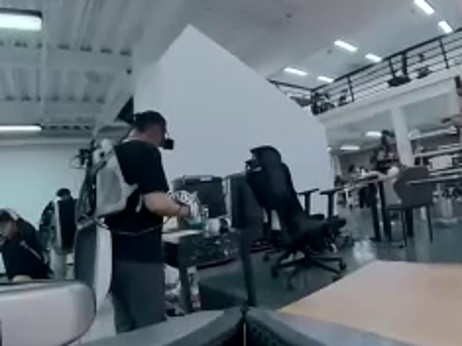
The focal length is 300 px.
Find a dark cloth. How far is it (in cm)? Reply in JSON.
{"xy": [136, 229], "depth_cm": 142.1}
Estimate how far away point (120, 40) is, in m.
3.090
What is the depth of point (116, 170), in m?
1.367
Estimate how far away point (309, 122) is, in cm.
567.9
